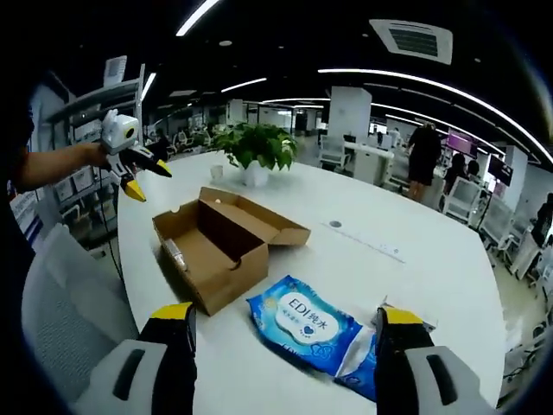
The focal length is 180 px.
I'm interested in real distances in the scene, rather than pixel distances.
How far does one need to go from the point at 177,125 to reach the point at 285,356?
657.4 centimetres

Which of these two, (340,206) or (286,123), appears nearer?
(340,206)

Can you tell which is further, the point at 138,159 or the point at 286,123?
the point at 286,123

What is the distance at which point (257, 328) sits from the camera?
27.0 centimetres

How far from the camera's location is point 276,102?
5184 mm

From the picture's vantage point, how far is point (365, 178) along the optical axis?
2939 mm

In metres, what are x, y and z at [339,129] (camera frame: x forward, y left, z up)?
(4.886, -1.640, 2.827)

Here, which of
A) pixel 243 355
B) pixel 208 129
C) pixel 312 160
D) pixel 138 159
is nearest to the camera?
pixel 243 355

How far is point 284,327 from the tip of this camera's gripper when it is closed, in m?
0.159

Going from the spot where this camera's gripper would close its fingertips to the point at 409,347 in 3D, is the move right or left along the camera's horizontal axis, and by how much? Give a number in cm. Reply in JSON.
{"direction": "right", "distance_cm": 4.5}

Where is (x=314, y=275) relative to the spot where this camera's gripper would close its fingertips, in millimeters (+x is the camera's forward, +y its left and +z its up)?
(261, -52, -62)

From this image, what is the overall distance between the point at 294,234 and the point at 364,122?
563.7 centimetres

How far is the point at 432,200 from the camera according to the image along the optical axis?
2118mm

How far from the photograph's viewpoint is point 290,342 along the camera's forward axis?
0.225 m

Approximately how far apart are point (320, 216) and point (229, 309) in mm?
430

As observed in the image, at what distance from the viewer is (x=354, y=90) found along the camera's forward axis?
161.83 inches

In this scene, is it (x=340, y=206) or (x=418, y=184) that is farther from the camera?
(x=418, y=184)

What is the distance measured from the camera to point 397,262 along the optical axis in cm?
42.4

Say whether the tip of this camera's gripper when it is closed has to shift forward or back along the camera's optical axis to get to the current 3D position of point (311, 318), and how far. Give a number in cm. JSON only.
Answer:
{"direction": "forward", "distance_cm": 13.2}

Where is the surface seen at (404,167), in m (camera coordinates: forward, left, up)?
(2.423, -1.945, 0.894)

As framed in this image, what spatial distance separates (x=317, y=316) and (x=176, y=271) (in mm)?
319

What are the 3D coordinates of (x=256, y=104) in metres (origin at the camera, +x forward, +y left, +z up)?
(5.210, 0.980, 3.995)

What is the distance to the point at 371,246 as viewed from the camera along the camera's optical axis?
483 millimetres

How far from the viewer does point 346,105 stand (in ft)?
14.629

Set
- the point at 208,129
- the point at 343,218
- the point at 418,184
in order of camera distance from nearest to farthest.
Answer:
the point at 343,218 < the point at 418,184 < the point at 208,129

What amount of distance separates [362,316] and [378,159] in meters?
3.055

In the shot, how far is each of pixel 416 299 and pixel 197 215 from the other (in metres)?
0.624
